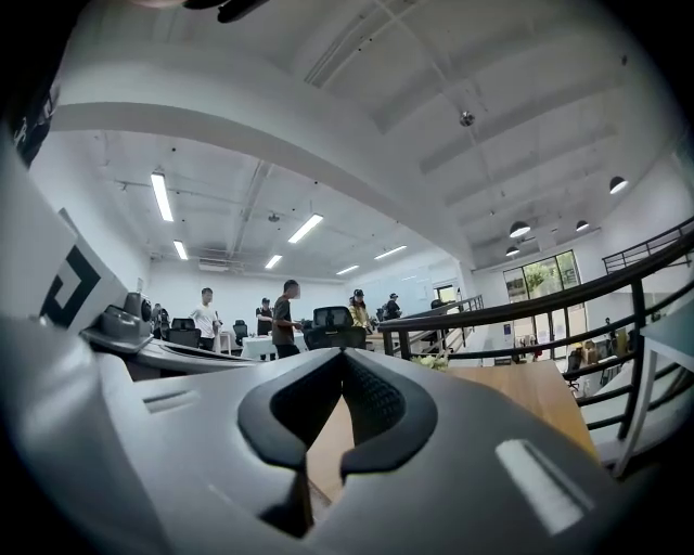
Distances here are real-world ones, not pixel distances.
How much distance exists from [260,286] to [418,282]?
5.82 meters

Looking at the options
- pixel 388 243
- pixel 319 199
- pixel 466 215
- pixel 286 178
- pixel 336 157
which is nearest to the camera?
pixel 336 157

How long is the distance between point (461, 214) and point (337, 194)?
4009 mm

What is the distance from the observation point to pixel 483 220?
4664 millimetres

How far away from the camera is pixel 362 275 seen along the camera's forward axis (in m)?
6.68

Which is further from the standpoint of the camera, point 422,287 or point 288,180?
point 422,287

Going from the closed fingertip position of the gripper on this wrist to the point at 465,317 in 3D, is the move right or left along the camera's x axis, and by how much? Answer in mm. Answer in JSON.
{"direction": "right", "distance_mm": 661}

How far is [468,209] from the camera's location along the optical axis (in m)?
4.27

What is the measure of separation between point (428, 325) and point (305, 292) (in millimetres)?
5559

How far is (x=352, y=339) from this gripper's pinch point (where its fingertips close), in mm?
1289

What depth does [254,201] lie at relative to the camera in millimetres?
3057

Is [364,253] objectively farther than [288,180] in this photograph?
Yes

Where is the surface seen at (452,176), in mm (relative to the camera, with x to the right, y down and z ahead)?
(2495, -2232, 3146)

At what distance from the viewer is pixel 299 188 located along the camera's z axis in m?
3.15

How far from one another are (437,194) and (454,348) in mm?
3621

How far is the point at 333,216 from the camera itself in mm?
4321

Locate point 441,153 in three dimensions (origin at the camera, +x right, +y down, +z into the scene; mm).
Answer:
(1918, -2368, 2608)

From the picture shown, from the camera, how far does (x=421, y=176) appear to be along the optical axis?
317.1 cm

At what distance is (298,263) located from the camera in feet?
21.07

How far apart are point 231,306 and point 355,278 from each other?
486.7 centimetres

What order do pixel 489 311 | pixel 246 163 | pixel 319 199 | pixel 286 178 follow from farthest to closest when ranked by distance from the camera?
pixel 319 199 → pixel 286 178 → pixel 246 163 → pixel 489 311

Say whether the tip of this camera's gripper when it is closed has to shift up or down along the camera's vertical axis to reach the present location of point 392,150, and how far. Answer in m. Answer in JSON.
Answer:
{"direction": "up", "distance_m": 2.066}

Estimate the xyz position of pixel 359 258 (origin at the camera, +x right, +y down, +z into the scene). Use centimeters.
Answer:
(55.5, -53.7, 686.8)

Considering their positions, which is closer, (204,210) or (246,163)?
(246,163)

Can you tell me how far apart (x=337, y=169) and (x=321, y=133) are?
39.3cm

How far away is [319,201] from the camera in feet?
12.04

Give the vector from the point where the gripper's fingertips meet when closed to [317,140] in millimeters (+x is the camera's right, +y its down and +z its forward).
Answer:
(-223, -1089, 984)
